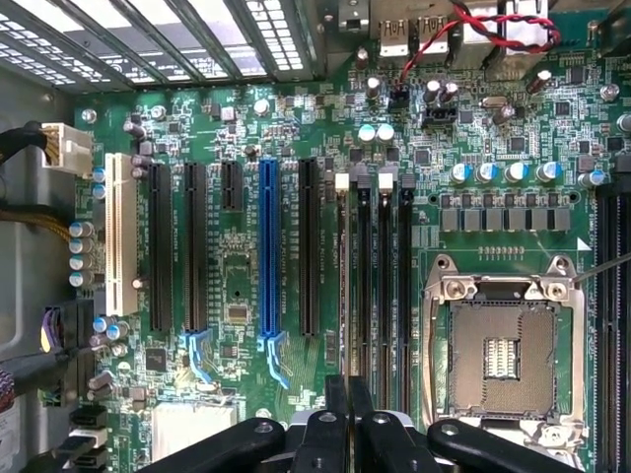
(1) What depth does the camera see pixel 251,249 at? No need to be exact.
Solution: 21 centimetres
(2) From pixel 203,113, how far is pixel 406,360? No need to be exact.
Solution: 17 centimetres
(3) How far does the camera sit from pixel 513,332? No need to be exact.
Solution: 19 centimetres
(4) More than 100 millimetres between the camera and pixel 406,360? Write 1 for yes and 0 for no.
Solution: 1
